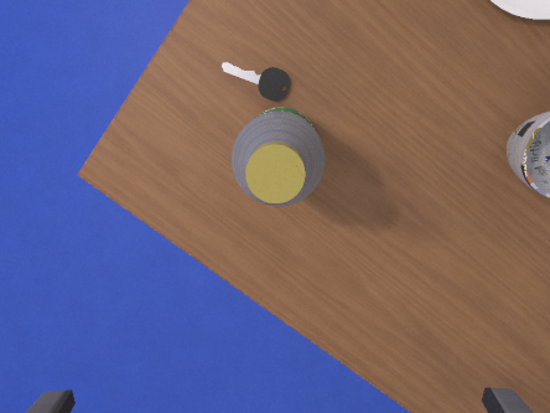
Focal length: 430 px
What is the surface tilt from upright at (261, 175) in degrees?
90

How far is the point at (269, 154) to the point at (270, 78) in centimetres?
14.9

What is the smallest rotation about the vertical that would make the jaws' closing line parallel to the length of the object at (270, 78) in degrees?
20

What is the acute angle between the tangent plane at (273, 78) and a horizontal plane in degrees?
0

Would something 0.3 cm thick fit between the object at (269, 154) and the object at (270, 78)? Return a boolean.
True

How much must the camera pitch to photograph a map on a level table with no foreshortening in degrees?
15

